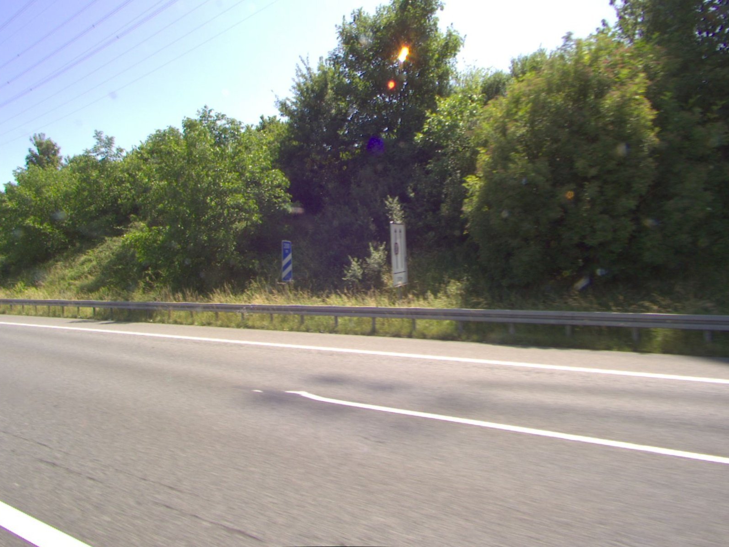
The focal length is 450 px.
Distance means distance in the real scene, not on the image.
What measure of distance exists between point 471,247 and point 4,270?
122 feet

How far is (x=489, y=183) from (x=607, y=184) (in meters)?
3.43

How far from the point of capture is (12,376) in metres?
7.02

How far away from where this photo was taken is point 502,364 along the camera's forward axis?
8.46m

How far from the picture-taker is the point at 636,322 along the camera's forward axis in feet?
34.6

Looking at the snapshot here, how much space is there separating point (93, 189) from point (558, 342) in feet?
109

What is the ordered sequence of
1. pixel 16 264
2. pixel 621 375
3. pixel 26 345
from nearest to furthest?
1. pixel 621 375
2. pixel 26 345
3. pixel 16 264

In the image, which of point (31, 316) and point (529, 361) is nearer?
point (529, 361)

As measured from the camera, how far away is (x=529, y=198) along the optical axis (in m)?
13.8

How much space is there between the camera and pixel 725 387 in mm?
6792

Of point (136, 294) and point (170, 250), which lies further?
point (136, 294)

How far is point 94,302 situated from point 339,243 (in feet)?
39.0

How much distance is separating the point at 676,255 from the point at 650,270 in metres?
1.35

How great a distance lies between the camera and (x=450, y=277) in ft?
56.5

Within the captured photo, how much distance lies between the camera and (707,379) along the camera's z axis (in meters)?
7.43

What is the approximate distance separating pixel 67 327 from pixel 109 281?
1086 centimetres

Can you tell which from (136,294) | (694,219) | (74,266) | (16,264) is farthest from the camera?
(16,264)

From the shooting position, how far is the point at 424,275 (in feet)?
57.9

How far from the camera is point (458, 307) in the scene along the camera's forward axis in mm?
13630

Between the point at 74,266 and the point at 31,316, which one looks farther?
the point at 74,266

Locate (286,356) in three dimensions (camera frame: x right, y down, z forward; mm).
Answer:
(-1650, 1683, 9362)

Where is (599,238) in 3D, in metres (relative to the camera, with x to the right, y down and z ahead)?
(6.82, -0.98, 13.51)

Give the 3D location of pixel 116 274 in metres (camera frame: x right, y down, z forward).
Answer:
(-15.06, 0.05, 26.25)
